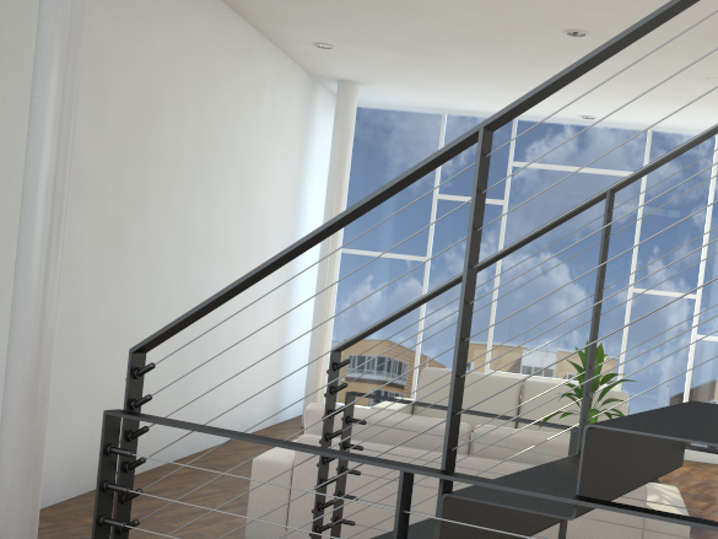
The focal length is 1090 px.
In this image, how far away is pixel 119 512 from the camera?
2.30m

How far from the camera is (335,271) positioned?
756cm

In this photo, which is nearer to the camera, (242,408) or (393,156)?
(242,408)

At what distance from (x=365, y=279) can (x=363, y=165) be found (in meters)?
0.89

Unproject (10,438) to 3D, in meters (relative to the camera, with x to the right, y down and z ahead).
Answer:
(-1.13, 0.55, 3.52)

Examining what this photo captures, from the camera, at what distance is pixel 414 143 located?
8.52 m

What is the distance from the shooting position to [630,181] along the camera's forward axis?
2720 millimetres

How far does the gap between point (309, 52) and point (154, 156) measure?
6.47 ft

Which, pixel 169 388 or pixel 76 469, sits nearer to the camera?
pixel 76 469

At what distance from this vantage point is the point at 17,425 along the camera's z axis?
3.52 metres

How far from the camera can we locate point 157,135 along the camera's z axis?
5103 millimetres

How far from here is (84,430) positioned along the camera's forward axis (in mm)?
4626

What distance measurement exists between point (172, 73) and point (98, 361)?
1428 millimetres

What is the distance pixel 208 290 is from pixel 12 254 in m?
2.06

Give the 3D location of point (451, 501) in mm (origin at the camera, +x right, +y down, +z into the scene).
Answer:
(169, 427, 1976)

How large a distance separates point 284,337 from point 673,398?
296 centimetres

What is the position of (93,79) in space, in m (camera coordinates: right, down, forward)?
(-1.06, -0.76, 4.44)

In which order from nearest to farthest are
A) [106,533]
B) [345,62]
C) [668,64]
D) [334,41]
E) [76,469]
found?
1. [106,533]
2. [76,469]
3. [668,64]
4. [334,41]
5. [345,62]

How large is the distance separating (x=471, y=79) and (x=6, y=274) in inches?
152

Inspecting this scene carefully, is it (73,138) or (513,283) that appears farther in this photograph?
(513,283)

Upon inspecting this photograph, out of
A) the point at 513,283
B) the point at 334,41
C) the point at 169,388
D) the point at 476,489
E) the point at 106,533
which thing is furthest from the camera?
the point at 513,283

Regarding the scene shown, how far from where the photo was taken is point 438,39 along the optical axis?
6047 mm

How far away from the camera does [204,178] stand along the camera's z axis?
574cm
